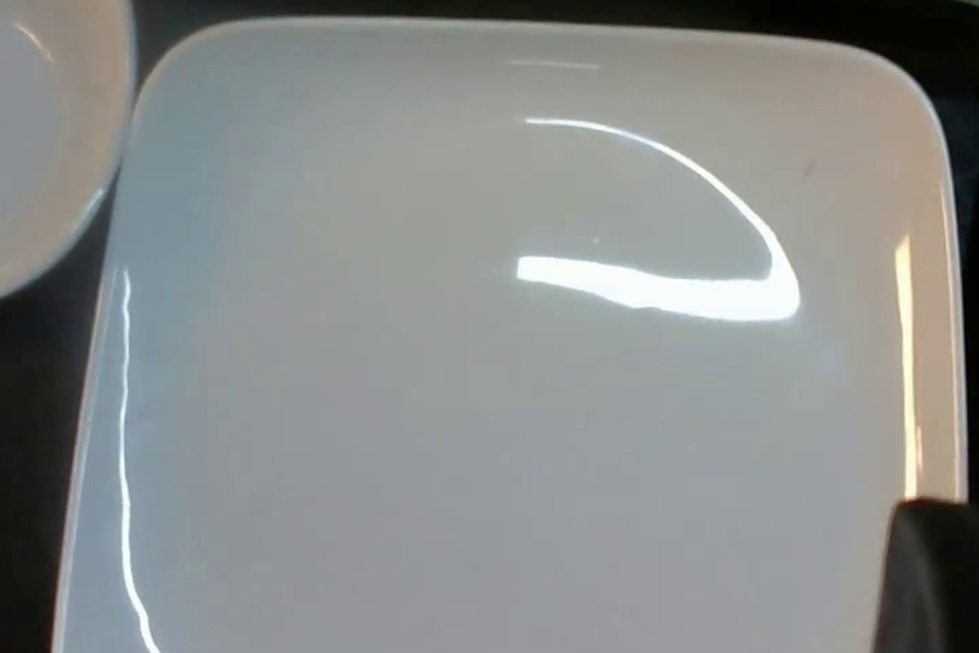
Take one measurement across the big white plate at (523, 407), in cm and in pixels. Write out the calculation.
True span ≈ 24.8 cm
Edges: (90, 377), (960, 377)
Span in the image = 960 − 90 = 870 px
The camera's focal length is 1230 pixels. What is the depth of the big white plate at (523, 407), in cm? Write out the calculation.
Distance = focal length × true span ÷ span in the image = 1230 × 24.8 ÷ 870 = 35.1 cm
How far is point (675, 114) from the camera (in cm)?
36.7
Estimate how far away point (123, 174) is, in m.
0.36
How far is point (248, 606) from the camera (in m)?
0.34
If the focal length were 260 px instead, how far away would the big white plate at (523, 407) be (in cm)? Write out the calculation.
Distance = focal length × true span ÷ span in the image = 260 × 24.8 ÷ 870 = 7.4 cm
